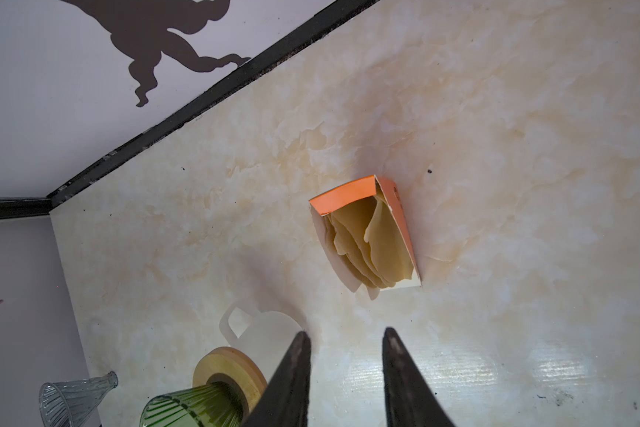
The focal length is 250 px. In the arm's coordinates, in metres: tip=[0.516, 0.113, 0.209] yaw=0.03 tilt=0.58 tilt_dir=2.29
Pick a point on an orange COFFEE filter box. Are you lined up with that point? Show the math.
Orange COFFEE filter box: at (363, 233)
Spot straight below the gripper: (398, 261)
Offset right in the picture ≈ -0.021 m
Offset up in the picture ≈ 0.025 m
Picture right, in the arm's axes = (cos(yaw), sin(yaw)) = (cos(0.03), sin(0.03)) = (1.000, 0.030)
Picture up, in the arm's axes = (-sin(yaw), cos(yaw)) = (-0.030, 1.000)
Move = offset right · picture right + offset up · picture up = -0.021 · (1.000, 0.030) + 0.025 · (-0.030, 1.000) = (-0.022, 0.024) m
New position = tip + move = (0.516, 0.113) + (-0.022, 0.024) = (0.494, 0.137) m
Distance to move = √((-0.022)² + 0.024²) = 0.033 m
Lined up (within 0.02 m)? 0.033 ≥ 0.02, so no
